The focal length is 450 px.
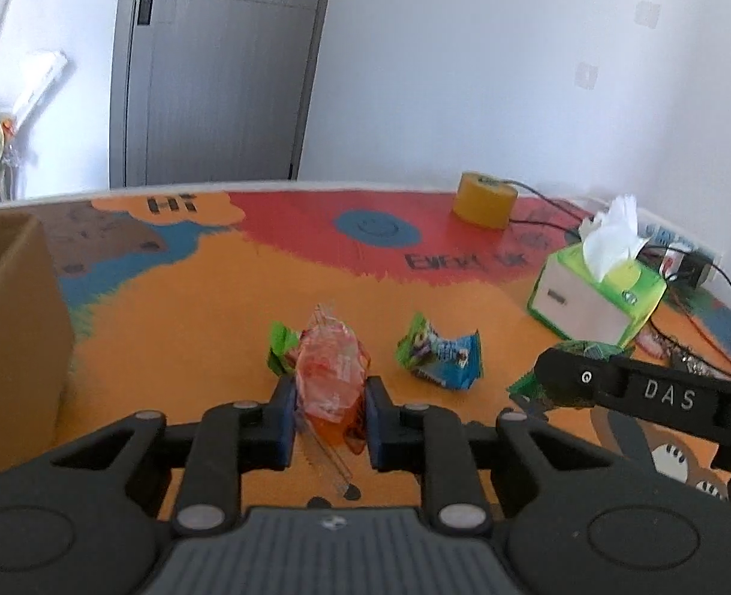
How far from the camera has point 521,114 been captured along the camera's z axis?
0.93 meters

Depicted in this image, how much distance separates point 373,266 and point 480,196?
22.0cm

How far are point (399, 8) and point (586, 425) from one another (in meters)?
1.39

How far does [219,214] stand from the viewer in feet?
1.41

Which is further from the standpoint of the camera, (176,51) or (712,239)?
(176,51)

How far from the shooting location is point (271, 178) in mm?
2006

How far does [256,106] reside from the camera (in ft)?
5.82

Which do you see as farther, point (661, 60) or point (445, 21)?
point (445, 21)

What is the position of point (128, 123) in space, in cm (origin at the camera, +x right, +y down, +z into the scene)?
(-95.0, -69.8, 152.1)

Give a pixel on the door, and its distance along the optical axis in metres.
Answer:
(229, 29), 1.512 metres

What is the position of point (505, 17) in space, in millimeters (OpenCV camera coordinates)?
(356, -674, 896)

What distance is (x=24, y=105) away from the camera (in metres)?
1.16

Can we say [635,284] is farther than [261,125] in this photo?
No

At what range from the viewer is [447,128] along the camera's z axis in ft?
3.78

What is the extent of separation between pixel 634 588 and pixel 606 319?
0.33m

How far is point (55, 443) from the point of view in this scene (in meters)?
0.18

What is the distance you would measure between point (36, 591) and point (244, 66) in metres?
1.94

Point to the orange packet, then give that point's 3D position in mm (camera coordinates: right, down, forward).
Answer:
(328, 380), at (-11, 25, 134)

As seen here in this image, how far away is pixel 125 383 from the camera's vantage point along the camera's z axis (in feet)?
0.74
